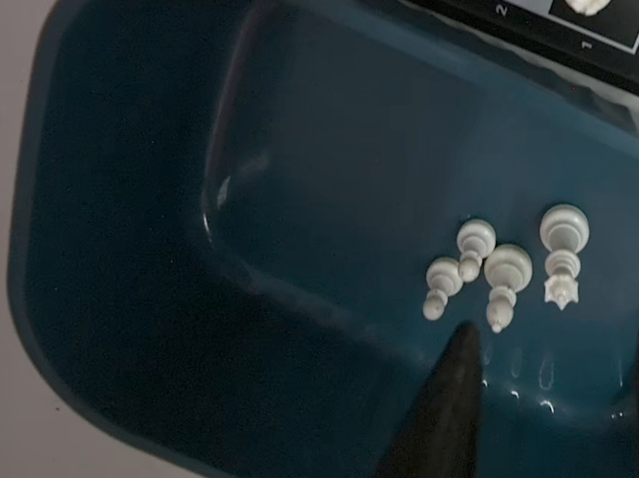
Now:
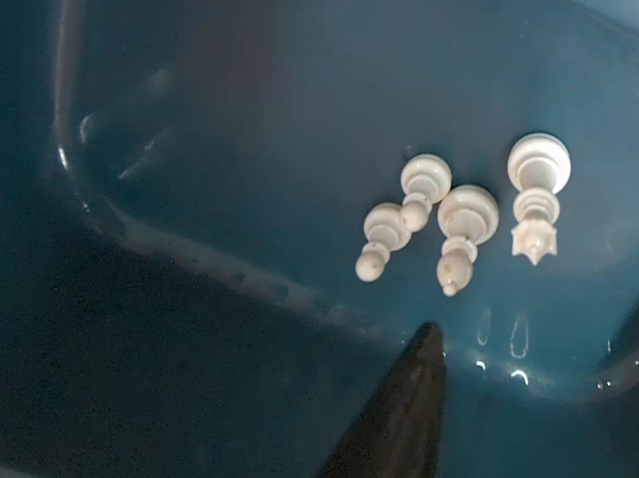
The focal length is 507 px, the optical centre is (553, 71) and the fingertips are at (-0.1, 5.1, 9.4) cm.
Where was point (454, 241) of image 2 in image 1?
[498, 289]
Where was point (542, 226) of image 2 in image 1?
[567, 279]
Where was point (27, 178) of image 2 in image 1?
[180, 237]
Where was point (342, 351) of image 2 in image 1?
[409, 376]
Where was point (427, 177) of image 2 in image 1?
[478, 237]
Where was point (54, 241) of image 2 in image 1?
[197, 285]
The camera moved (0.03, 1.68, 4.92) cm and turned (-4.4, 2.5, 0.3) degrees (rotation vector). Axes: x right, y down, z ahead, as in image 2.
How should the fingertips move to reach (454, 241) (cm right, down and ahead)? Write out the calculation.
Same point in image 1: (498, 289)
Lens distortion: small
Without the rotation = (498, 289) rotated by (4.4, -2.5, -0.3) degrees = (478, 246)
Shift in x = 478 - 454 = 24 px
Pixels from centre = 478 - 553 = -75 px
Depth = (focal length * move right - pixels from centre * move ahead) / shift = (507 * 0.03 - (-75) * 4.92) / 24 = (15.21 - (-369)) / 24 = 384.21 / 24 = 16.0 cm
Right of the camera ~ -3.1 cm
Down from the camera ~ 5.0 cm
From the fingertips = (right, down, depth) - fingertips = (-3.1, 5.0, 16.0) - (-0.1, 5.1, 9.4) = (-3.0, -0.1, 6.6) cm
Would the fingertips close on that exact spot? no
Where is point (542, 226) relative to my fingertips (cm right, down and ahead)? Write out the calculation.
Same point in image 1: (567, 279)
Lens distortion: small, but non-square pixels can throw off triangulation
Depth ~ 13.2 cm
Right of the camera ~ -0.3 cm
Down from the camera ~ 3.8 cm
From the fingertips = (right, down, depth) - fingertips = (-0.3, 3.8, 13.2) - (-0.1, 5.1, 9.4) = (-0.2, -1.3, 3.8) cm
Would the fingertips close on that exact spot? no
